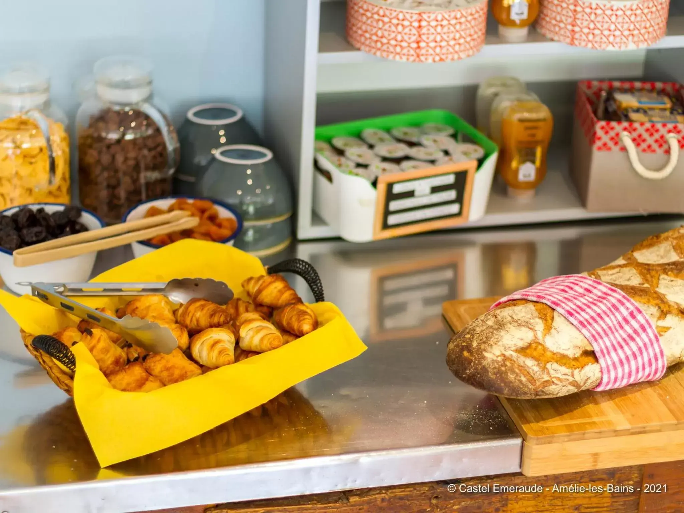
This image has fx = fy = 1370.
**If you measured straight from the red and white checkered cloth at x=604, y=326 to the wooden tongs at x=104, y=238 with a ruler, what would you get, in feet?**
2 feet

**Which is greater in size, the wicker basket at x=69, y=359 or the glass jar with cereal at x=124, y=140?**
The wicker basket

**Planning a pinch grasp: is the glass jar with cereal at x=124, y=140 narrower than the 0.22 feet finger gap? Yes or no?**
No

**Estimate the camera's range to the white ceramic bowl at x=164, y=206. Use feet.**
6 feet

